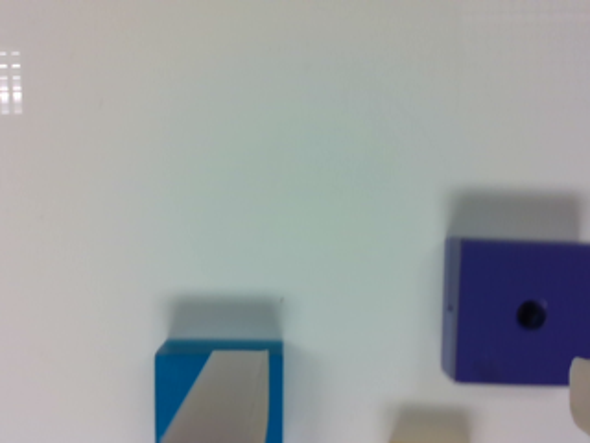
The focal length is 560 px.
[request] Check whether the distance from the camera to the spot at x=498, y=235 exceeds 60 centimetres. (yes/no)
[reply] no
[request] Give the 3D distance separating the spot at x=347, y=141 and the spot at x=554, y=98. (Unit: centimetres) Round it. Digits only.
[reply] 11
[request] What distance separates the spot at x=554, y=98 from the camera in centimetres? Round it. Digits only.
[reply] 29
[request] For this image, determine the depth of the spot at x=375, y=287. (Unit: centimetres) Round it. Digits only.
[reply] 29
[request] From where this photo was taken, how far away is the spot at x=207, y=131 in centimetres? Round it. Digits only.
[reply] 29
[request] Please tell me the depth of the spot at x=347, y=141 as seen from the camera. (Unit: centimetres) Round it. Digits only.
[reply] 29
[request] Range to the spot at x=421, y=347 in centimetres? Round it. Digits only.
[reply] 30
